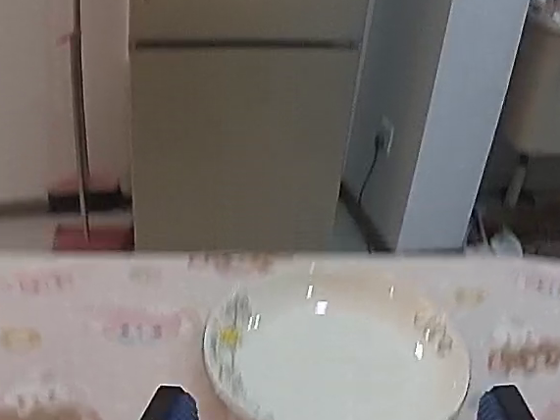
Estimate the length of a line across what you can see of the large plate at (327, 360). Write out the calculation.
Real span ~ 20.2 cm
Opposite edges: (203, 346), (469, 380)
Span in pixels = sqrt((469 - 203)**2 + (380 - 346)**2) = 268 px
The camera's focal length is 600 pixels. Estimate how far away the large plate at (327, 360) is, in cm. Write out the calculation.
Depth = focal length * real span / span in pixels = 600 * 20.2 / 268 = 45.2 cm
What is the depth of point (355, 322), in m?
0.522
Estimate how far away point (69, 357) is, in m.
0.432
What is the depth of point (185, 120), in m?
1.285
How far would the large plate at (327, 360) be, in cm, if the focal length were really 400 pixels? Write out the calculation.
Depth = focal length * real span / span in pixels = 400 * 20.2 / 268 = 30.1 cm
